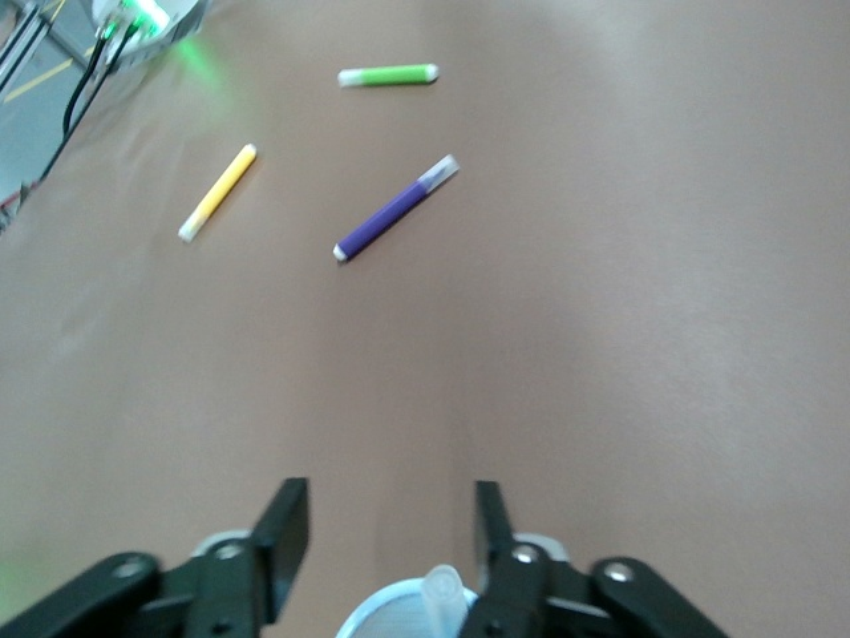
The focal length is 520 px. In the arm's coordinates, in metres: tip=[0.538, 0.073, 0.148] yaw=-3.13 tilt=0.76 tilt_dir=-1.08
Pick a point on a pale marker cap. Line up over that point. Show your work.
Pale marker cap: at (444, 585)
Going straight down, the gripper lands at: (517, 557)
Offset right in the image ≈ -0.007 m
Offset up in the image ≈ -0.019 m
Image right, in the arm's axes = (cos(yaw), sin(yaw)) = (cos(-3.13), sin(-3.13)) = (-1.000, -0.012)
Image up, in the arm's axes = (-sin(yaw), cos(yaw)) = (0.012, -1.000)
Move = offset right × image right + offset up × image up = -0.007 × (-1.000, -0.012) + (-0.019) × (0.012, -1.000) = (0.007, 0.019) m
New position = tip + move = (0.538, 0.073) + (0.007, 0.019) = (0.545, 0.092) m
Length of the move = √(0.007² + 0.019²) = 0.02025 m
Lined up already (within 0.02 m)? 0.02025 ≥ 0.02, so no
